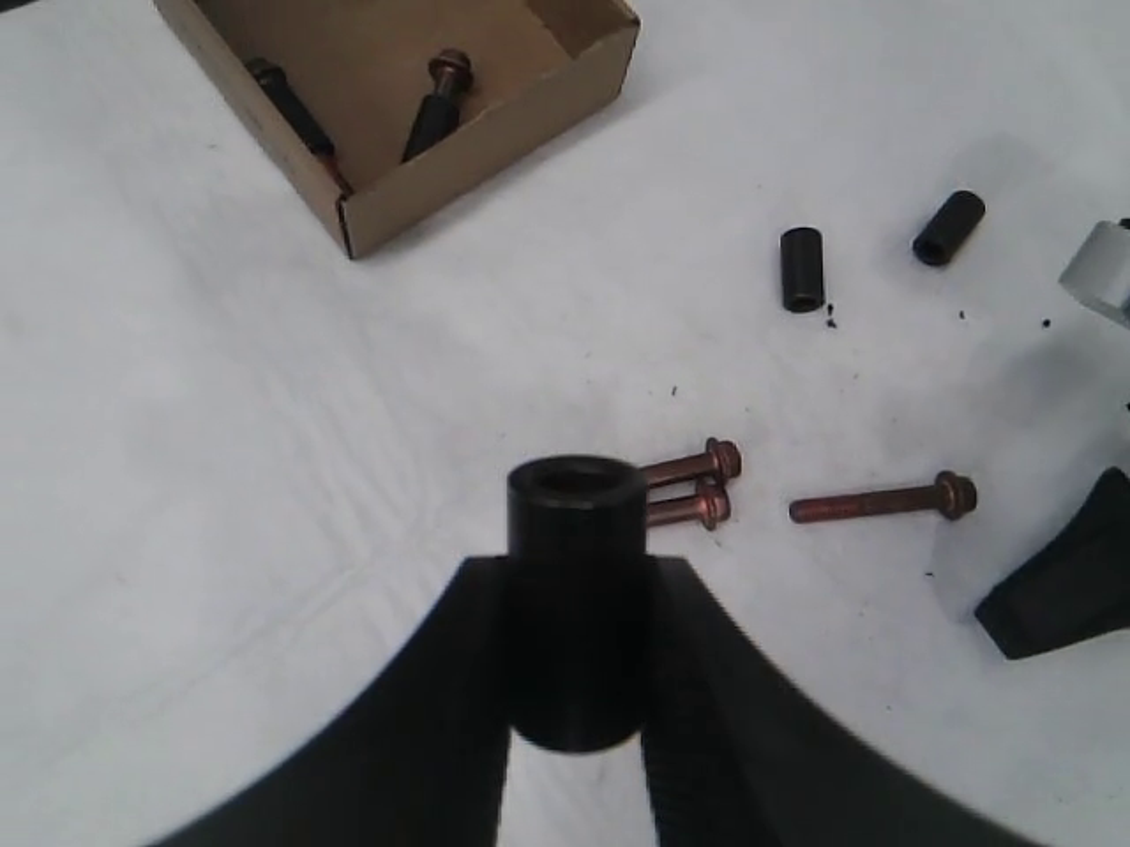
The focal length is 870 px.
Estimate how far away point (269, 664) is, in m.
0.30
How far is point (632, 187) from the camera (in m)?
0.38
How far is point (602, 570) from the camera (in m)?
0.10
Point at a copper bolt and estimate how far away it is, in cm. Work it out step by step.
Position in the image: (950, 494)
Edges: (802, 499), (976, 495)
Size in pixels = sqrt((976 - 802)**2 + (499 - 495)**2) = 174 px
Physical size ~ 6.9 cm
Distance from the camera = focal length * physical size / size in pixels = 870 * 6.9 / 174 = 34.5 cm
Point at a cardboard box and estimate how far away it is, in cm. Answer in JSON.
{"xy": [391, 39], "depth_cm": 38.9}
